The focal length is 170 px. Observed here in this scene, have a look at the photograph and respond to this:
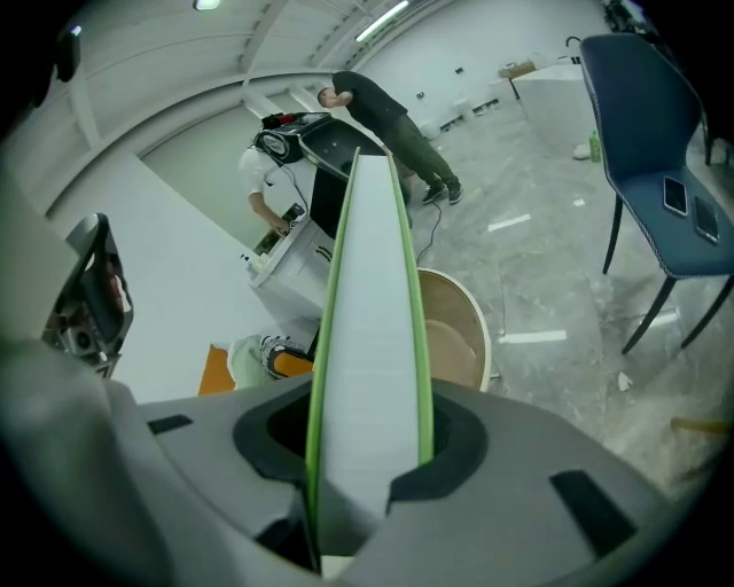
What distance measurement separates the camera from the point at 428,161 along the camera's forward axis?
1188 millimetres

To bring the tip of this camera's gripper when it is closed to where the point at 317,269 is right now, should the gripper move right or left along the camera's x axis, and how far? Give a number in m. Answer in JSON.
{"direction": "left", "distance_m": 0.321}

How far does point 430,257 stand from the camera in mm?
1197

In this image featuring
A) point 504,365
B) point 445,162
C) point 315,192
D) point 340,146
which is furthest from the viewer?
point 445,162

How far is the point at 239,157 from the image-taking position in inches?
53.22

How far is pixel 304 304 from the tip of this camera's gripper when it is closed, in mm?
1168

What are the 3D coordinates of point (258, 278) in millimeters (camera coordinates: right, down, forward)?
(-699, -66, 1029)

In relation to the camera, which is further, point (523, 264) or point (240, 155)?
point (240, 155)

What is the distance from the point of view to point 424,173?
1376 mm

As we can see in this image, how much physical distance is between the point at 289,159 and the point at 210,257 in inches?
37.89

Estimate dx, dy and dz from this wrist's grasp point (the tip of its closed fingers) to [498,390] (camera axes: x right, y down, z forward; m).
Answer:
(0.513, 0.337, 0.399)

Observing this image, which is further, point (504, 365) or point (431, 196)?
point (431, 196)

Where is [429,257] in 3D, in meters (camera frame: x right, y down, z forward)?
(0.466, -0.224, 1.207)

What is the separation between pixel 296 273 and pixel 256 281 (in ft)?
1.17

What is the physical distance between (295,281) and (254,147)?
0.83m

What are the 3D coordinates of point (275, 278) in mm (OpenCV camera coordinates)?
(-527, -59, 950)

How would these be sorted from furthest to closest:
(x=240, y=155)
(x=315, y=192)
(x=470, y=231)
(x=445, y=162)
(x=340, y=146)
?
(x=240, y=155) → (x=445, y=162) → (x=470, y=231) → (x=315, y=192) → (x=340, y=146)

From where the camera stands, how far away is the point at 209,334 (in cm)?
95.8

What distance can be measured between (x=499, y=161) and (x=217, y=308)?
2.77 metres

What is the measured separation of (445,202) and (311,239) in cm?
126.3

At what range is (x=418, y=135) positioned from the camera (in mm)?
1038

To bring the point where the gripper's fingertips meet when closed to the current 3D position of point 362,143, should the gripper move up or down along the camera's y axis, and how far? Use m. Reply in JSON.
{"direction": "up", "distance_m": 0.728}

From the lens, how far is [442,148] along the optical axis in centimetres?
246.1

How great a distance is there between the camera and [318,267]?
1.16 metres

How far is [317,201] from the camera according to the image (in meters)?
0.81

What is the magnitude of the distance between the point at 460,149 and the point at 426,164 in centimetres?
148.8

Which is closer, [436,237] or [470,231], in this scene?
[470,231]
